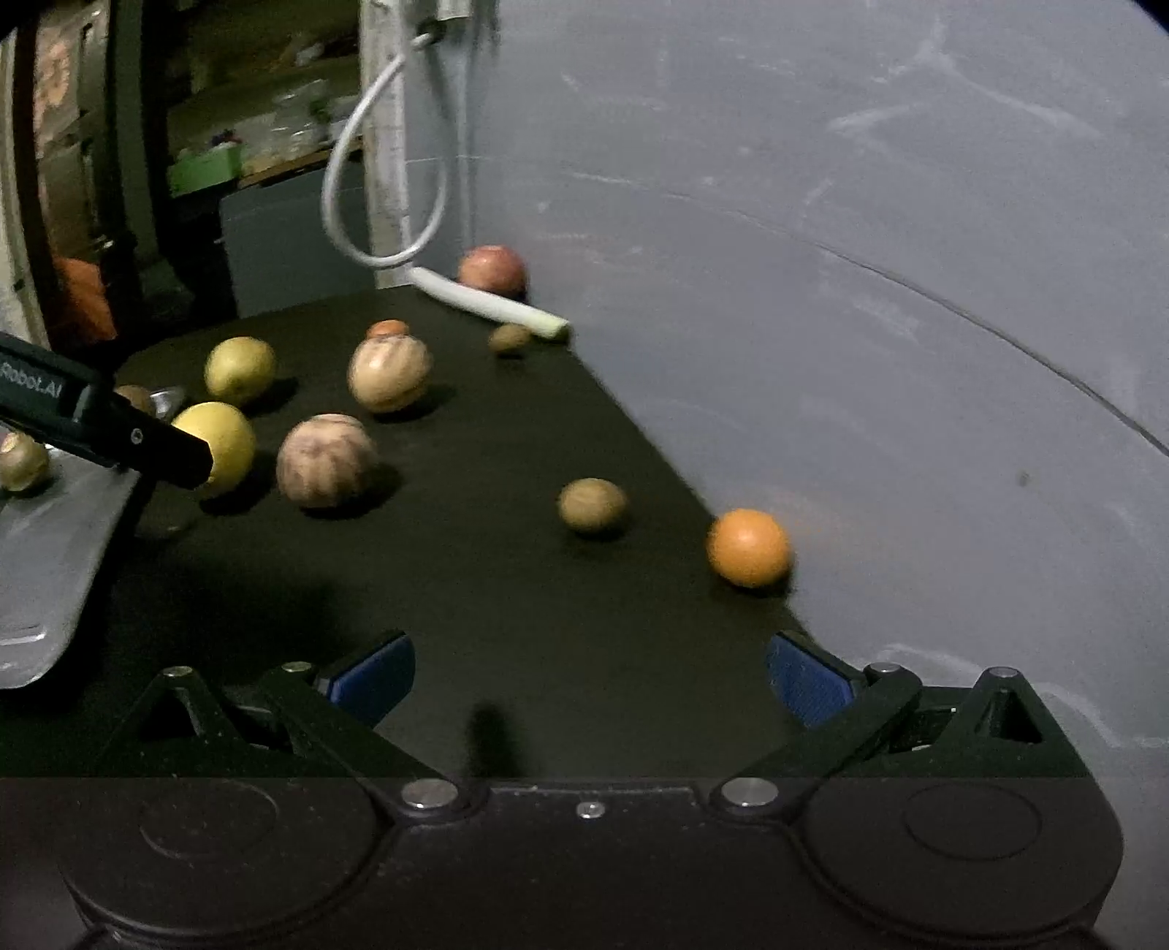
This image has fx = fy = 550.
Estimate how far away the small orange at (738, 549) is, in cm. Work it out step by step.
True size ≈ 3.6 cm
Opposite edges: (706, 549), (792, 549)
Size in pixels = 792 − 706 = 86 px
Depth = focal length × true size ÷ size in pixels = 550 × 3.6 ÷ 86 = 23.0 cm
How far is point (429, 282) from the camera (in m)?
0.51
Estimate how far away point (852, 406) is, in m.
0.17
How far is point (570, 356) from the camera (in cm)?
41.0
